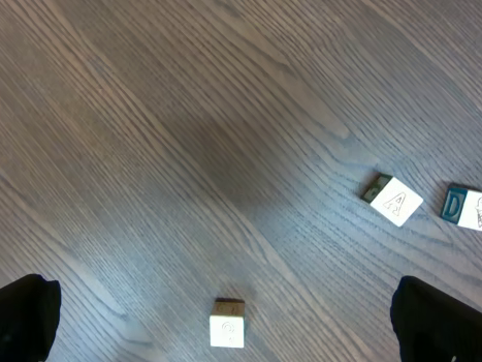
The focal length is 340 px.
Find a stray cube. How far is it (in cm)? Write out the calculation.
Pixel: (226, 319)
Endpoints: (210, 323), (244, 323)
Span in pixels = 244 - 210 = 34 px
Physical span: about 3.1 cm
Distance from the camera = focal length * physical span / span in pixels = 340 * 3.1 / 34 = 31.0 cm
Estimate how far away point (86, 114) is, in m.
0.33
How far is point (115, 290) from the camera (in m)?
0.35
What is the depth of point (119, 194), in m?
0.34
